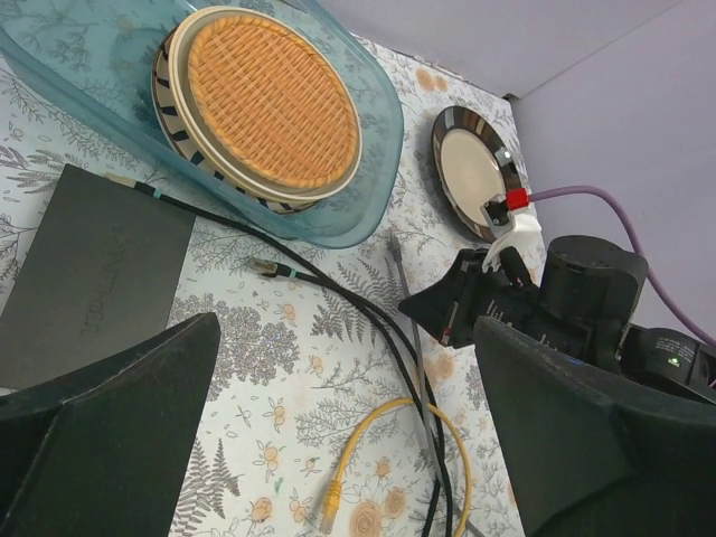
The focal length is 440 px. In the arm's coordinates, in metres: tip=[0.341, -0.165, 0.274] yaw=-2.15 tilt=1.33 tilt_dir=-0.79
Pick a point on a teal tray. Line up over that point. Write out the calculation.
Teal tray: pixel (83, 53)
Going straight down, the gripper lands at: (139, 389)
Error right in the picture ~ -0.094 m
Error up in the picture ~ 0.267 m
Picture right, in the arm's axes = (cos(yaw), sin(yaw)) = (cos(-2.15), sin(-2.15)) = (-0.547, -0.837)
Picture up, in the arm's axes = (-sin(yaw), cos(yaw)) = (0.837, -0.547)
Move = error right * picture right + error up * picture up = -0.094 * (-0.547, -0.837) + 0.267 * (0.837, -0.547) = (0.275, -0.067) m
New position = tip + move = (0.341, -0.165) + (0.275, -0.067) = (0.616, -0.232) m
Distance to move = sqrt(0.275**2 + (-0.067)**2) = 0.283 m
Lined up already (within 0.02 m)? 0.283 >= 0.02, so no
